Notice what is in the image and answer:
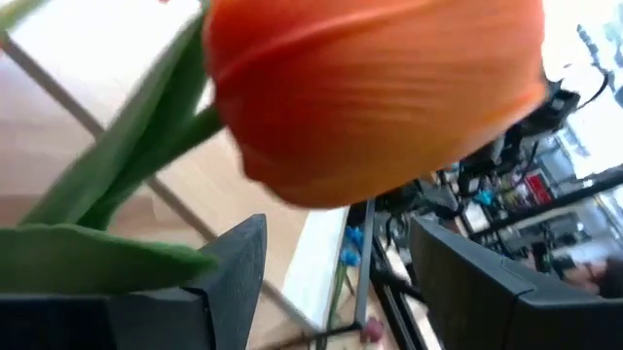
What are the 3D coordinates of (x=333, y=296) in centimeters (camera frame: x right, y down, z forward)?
(1.7, 10.0, 26.5)

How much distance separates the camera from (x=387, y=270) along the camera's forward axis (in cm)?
61.1

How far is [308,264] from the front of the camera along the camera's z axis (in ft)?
0.850

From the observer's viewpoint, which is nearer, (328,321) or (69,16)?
(69,16)

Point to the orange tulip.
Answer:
[375, 92]

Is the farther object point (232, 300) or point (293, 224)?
point (293, 224)

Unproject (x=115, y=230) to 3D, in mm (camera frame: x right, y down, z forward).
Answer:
(-189, 51, 298)

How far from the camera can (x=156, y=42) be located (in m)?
0.243

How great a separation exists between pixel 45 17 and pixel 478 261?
0.248 meters

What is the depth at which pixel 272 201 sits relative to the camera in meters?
0.263

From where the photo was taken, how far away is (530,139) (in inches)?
19.35

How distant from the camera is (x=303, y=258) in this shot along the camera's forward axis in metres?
0.258

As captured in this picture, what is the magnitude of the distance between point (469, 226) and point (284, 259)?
1568 mm

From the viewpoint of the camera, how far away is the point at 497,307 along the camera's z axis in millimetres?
66

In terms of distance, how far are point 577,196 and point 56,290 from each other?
178.0 centimetres

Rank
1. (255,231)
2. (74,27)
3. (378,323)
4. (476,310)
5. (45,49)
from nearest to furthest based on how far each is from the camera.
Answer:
(476,310), (255,231), (45,49), (74,27), (378,323)

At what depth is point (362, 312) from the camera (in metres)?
0.227

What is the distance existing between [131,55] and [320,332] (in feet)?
0.784
